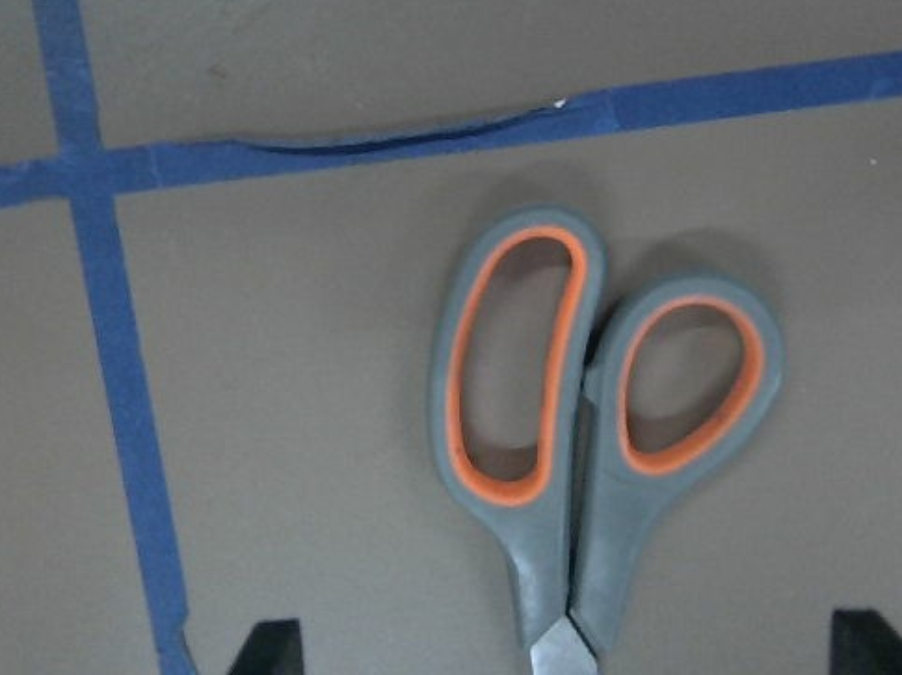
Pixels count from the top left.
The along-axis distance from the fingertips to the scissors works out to 4.3 cm.
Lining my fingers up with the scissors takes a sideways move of 0.5 cm right.
